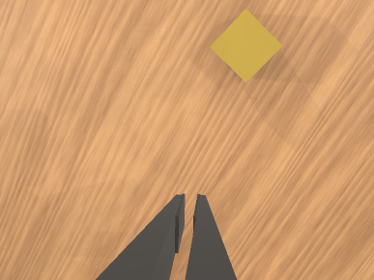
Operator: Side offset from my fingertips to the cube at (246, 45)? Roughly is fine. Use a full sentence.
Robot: The left/right gap between the gripper fingers and the cube at (246, 45) measures 1 inch right.
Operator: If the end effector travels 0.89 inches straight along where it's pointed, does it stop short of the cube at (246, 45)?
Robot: Yes.
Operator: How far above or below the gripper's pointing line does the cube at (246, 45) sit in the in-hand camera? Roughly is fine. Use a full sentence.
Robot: The gripper's vertical error to the cube at (246, 45), expressed in its own frame, is 3 inches up.
